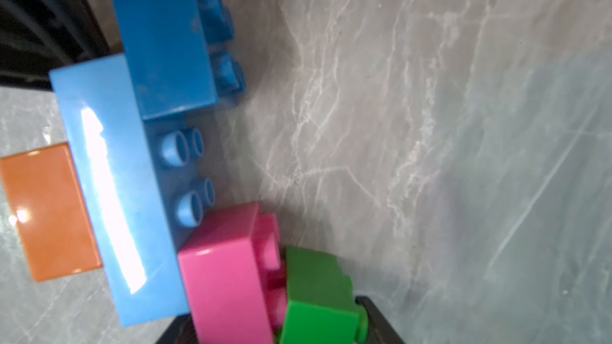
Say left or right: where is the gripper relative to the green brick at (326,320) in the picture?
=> left
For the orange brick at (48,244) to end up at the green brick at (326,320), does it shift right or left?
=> right
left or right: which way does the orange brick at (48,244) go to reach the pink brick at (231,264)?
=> right
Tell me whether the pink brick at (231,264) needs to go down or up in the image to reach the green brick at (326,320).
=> down
